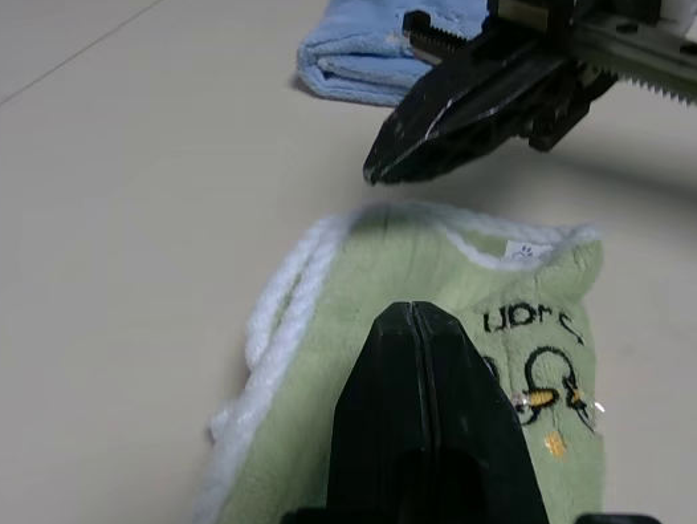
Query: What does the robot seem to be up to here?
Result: It seems to be handling or folding small towels on a flat surface.
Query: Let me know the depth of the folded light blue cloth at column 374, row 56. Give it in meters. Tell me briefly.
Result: Looks like 0.363 metres.
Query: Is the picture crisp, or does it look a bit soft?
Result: It looks a bit soft, with fairly dim, muted lighting.
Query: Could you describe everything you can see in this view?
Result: A green cloth with white edging and dark embroidery lies on a pale, smooth surface, with a folded blue cloth farther back. A black gripper reaches in from the bottom, and another dark gripper on a mechanical arm comes in from the upper right.
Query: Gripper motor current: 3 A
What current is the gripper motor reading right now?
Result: 3 A
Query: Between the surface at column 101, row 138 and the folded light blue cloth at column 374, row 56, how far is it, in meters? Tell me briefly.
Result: About 0.192 metres, straight-line.
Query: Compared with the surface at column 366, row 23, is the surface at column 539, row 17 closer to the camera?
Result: Yep
